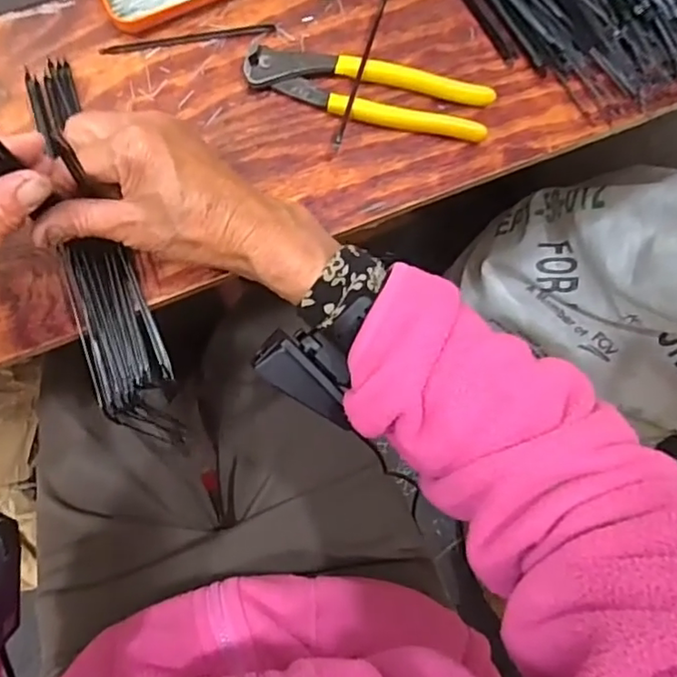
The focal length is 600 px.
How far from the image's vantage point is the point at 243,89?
40.7cm

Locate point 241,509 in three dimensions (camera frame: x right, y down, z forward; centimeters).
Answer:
(-9.7, 16.6, 57.9)

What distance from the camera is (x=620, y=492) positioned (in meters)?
0.278

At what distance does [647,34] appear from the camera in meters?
0.436

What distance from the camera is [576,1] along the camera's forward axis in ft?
1.429

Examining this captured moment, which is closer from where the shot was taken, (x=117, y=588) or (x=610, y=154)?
(x=117, y=588)

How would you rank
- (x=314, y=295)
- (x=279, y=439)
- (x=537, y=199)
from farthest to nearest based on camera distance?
(x=537, y=199) → (x=279, y=439) → (x=314, y=295)

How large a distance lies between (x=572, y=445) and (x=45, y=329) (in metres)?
0.308

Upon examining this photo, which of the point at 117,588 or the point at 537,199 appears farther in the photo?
the point at 537,199

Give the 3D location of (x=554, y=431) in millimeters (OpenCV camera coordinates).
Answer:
(100, 43, 297)

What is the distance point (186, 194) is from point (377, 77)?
18.4 cm

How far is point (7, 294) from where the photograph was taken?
36.1cm

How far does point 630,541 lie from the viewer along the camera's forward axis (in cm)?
26.0

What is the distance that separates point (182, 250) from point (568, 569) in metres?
0.236

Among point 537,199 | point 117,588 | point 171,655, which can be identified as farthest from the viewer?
point 537,199

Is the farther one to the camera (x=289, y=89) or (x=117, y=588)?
(x=117, y=588)

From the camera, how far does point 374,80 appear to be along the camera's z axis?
41.4 centimetres

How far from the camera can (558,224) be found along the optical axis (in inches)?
35.00

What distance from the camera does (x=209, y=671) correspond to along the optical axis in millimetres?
389

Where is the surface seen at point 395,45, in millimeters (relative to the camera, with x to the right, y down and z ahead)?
(39, -207, 424)

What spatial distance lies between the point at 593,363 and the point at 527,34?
2.084 feet

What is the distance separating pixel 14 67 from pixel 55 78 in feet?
0.114

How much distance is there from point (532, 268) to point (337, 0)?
21.93 inches
